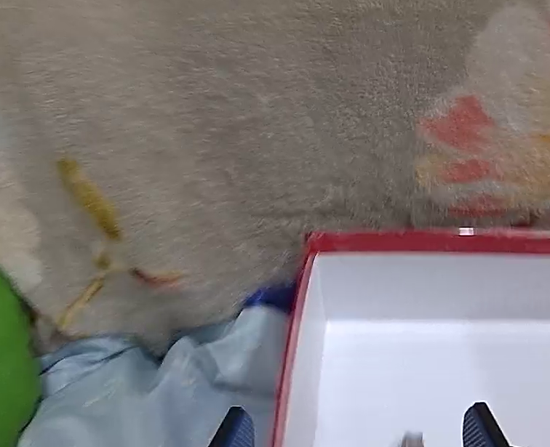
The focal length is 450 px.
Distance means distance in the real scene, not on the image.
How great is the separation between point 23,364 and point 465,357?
355 millimetres

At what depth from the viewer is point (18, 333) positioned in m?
0.328

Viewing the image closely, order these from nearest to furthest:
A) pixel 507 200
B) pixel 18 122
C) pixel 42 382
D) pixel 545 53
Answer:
pixel 545 53 → pixel 18 122 → pixel 507 200 → pixel 42 382

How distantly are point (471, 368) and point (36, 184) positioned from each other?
0.333m

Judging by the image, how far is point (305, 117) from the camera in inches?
10.09

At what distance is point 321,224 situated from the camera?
307 mm

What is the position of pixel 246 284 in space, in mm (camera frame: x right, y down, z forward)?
(-22, 45, 335)

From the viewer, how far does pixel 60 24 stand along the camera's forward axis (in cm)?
21.6

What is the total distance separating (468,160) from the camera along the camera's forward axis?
0.858ft

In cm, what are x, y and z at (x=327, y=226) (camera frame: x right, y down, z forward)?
(3.6, 0.2, 30.8)

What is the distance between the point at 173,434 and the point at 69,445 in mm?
90

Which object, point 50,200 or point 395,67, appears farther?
point 50,200

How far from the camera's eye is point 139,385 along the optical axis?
1.025 feet

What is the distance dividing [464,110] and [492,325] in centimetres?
17.2

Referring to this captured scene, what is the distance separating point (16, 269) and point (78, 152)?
131 mm

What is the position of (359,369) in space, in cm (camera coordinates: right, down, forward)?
(5.8, 10.3, 30.2)

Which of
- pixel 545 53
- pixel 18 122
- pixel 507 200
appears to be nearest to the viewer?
pixel 545 53

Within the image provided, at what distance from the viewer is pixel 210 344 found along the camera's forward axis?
335mm

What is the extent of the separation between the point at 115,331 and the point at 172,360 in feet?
0.269

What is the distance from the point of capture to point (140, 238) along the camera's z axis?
1.001 feet

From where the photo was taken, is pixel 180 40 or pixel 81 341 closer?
pixel 180 40

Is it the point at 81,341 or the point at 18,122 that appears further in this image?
the point at 81,341

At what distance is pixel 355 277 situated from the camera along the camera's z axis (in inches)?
12.05
